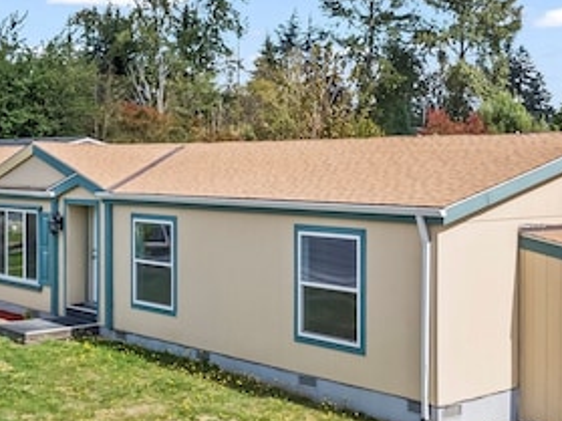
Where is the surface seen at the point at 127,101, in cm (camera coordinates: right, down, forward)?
(-860, -610, 4937)

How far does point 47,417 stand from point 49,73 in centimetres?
3886

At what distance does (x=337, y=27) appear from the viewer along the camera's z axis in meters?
49.2

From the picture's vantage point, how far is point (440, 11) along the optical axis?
48.6m

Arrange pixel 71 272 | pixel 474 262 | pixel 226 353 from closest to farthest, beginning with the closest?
pixel 474 262 < pixel 226 353 < pixel 71 272

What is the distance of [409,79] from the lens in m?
49.3

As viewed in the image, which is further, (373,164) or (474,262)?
(373,164)

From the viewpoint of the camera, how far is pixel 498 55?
48.5 m

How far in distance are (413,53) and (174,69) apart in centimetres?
1328

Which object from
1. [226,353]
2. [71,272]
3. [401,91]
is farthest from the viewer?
[401,91]

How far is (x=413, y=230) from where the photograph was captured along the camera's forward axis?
9.89m

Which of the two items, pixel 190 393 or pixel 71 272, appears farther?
pixel 71 272

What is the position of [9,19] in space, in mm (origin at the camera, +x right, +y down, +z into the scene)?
(-16802, -11822, 54104)

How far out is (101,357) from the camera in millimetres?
12974

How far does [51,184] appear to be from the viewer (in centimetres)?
1590

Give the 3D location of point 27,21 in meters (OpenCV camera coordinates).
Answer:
(-15.65, -11.67, 54.03)

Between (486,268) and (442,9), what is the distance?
1602 inches

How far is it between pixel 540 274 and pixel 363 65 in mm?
37870

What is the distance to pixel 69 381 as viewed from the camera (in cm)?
1157

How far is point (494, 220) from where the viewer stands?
10077 mm

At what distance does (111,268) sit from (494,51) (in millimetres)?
38386

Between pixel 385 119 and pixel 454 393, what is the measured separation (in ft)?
132

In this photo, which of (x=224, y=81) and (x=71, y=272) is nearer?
(x=71, y=272)
